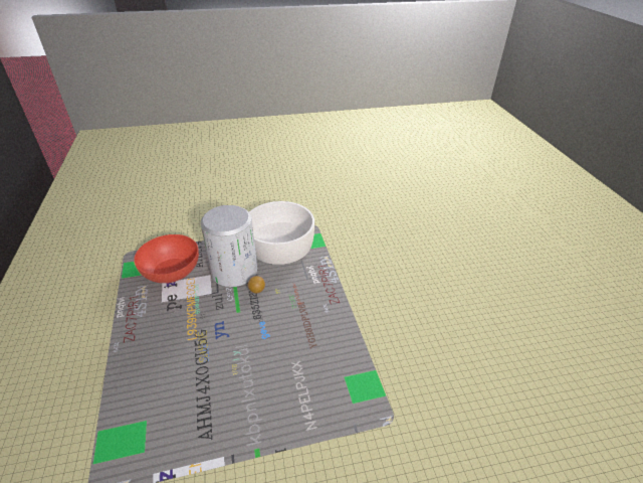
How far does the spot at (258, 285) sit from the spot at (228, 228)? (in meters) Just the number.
0.10

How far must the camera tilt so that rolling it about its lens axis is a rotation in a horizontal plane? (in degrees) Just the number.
50

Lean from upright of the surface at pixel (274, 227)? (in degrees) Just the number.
88

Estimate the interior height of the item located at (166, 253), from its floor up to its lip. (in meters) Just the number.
0.04

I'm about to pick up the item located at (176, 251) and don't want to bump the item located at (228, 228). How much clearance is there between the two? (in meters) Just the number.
0.02

